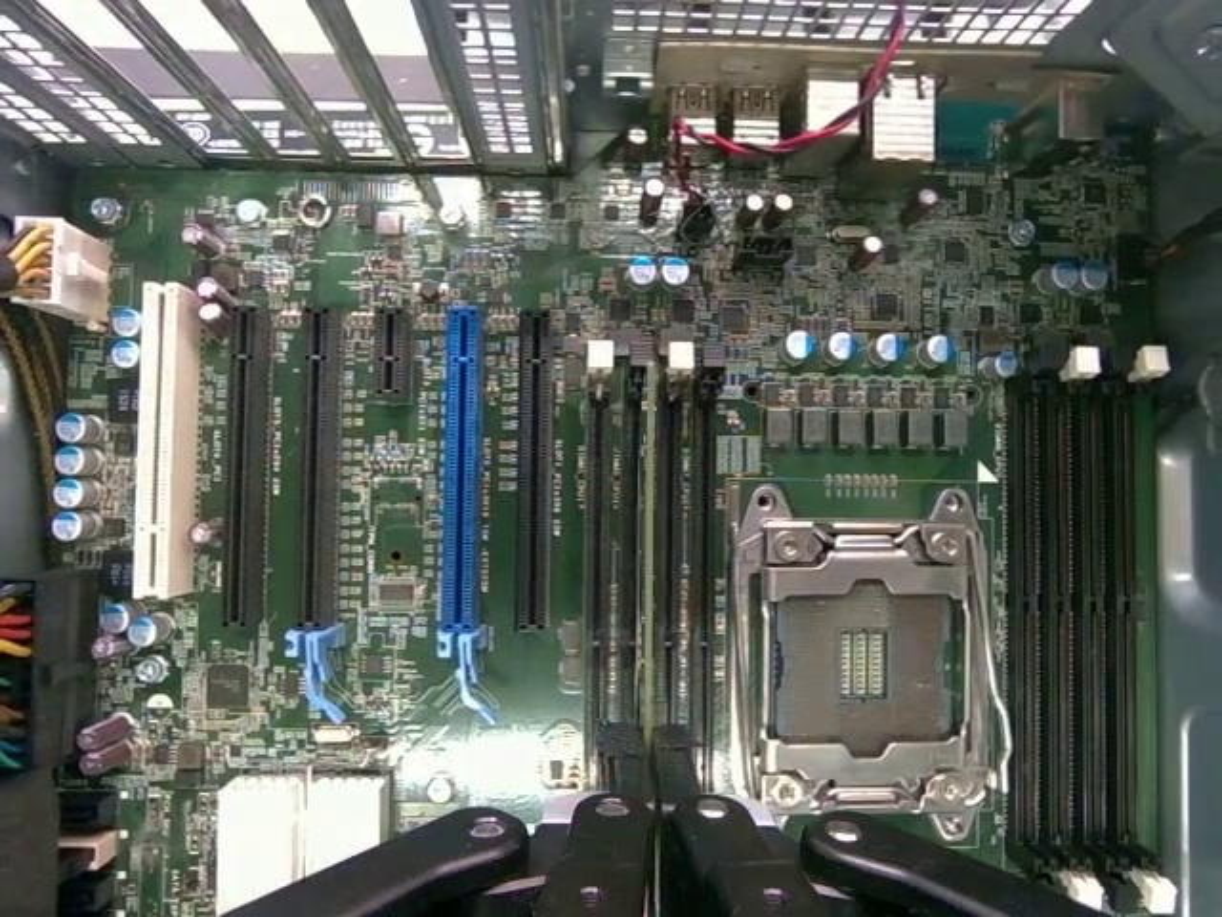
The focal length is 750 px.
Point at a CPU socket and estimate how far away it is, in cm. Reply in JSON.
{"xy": [867, 705], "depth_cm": 21.9}
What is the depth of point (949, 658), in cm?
22.0
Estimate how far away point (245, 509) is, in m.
0.211
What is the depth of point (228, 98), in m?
0.185
